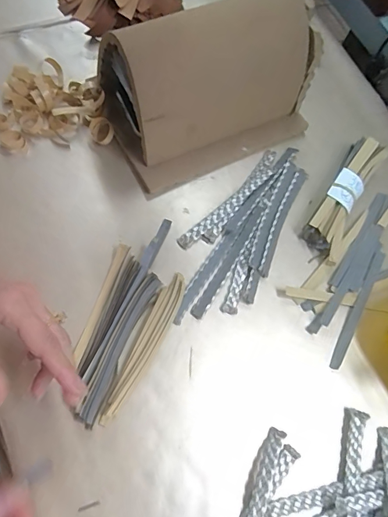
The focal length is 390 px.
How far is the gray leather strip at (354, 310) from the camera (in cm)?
38.8
